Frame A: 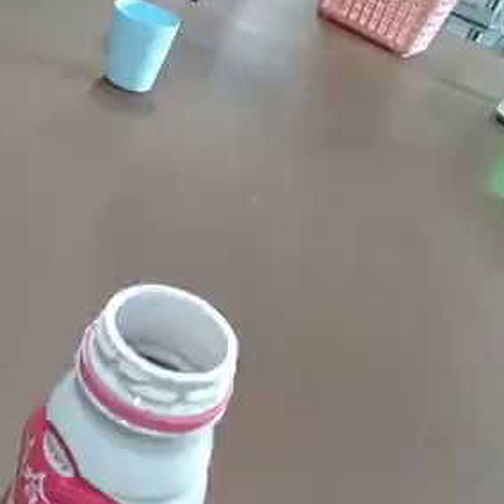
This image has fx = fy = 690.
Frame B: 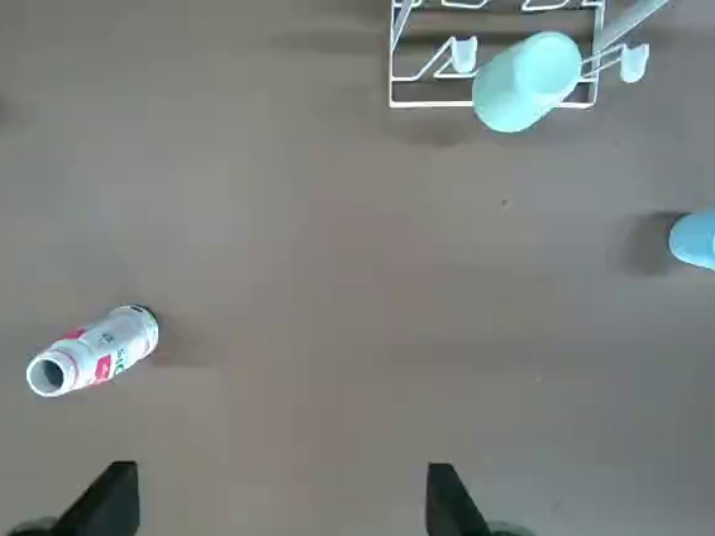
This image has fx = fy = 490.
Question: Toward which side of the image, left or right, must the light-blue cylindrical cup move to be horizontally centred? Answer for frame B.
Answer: Left

